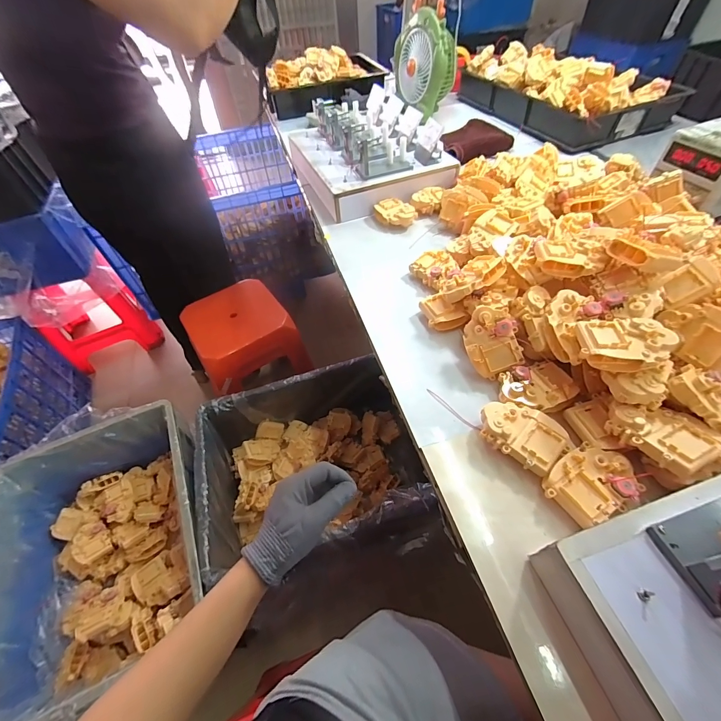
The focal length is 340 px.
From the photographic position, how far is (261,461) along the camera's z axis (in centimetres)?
89.1

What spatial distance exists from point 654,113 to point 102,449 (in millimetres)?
1717

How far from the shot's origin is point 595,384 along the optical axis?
0.463m

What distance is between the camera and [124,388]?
5.020 feet

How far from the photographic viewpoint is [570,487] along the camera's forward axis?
1.244ft

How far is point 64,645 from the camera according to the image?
2.410 ft

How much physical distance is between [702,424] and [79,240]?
1608mm

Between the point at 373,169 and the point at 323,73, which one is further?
the point at 323,73

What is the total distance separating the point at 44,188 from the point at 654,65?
287.1cm

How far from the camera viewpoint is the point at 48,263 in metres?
1.114

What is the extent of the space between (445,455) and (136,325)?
5.026 ft

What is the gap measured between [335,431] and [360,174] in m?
0.671

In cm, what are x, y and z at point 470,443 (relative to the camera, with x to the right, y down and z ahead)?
(14.5, 10.9, 45.1)

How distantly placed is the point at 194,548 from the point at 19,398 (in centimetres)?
85.1

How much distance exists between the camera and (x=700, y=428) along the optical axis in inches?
14.46

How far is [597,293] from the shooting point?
1.568 feet

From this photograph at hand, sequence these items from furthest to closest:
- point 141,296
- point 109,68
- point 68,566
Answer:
1. point 141,296
2. point 68,566
3. point 109,68

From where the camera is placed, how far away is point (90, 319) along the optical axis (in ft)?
5.622

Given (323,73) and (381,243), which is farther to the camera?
(323,73)

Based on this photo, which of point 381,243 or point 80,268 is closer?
point 381,243

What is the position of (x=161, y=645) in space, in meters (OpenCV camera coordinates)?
(-0.167, 0.239, 0.288)

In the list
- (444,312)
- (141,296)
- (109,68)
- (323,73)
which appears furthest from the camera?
(141,296)

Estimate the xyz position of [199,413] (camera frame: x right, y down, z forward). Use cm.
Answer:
(-39.8, 13.2, 85.2)
